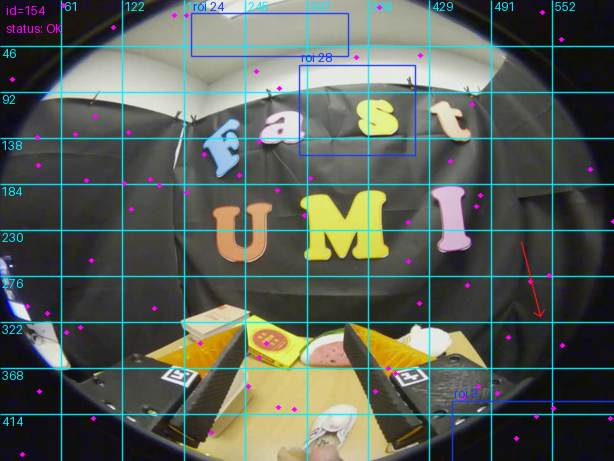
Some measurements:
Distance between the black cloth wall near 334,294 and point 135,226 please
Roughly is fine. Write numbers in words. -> One hundred seven centimetres.
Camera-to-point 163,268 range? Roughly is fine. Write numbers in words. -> Ninety-two centimetres.
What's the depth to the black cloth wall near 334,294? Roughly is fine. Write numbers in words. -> Eighty-two centimetres.
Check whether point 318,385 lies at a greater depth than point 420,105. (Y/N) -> N.
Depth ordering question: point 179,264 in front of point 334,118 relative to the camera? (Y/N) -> N.
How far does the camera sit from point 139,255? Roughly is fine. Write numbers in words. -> Eighty centimetres.
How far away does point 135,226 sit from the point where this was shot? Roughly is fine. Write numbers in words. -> Eighty centimetres.
